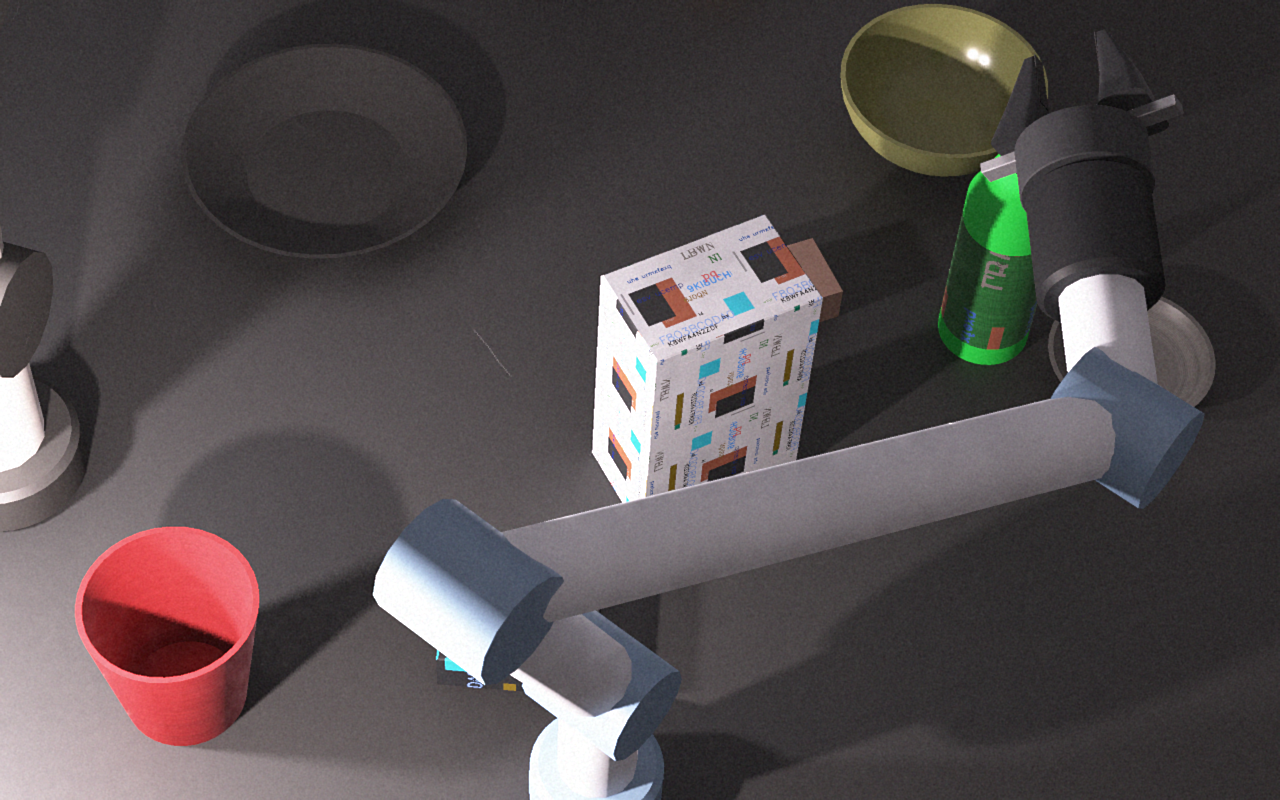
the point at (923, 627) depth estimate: 4.5 feet
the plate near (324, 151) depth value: 5.1 feet
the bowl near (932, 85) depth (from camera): 5.3 feet
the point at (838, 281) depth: 5.0 feet
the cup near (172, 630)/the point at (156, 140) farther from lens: the point at (156, 140)
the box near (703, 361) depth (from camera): 4.2 feet
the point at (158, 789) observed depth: 4.3 feet
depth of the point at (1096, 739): 4.4 feet
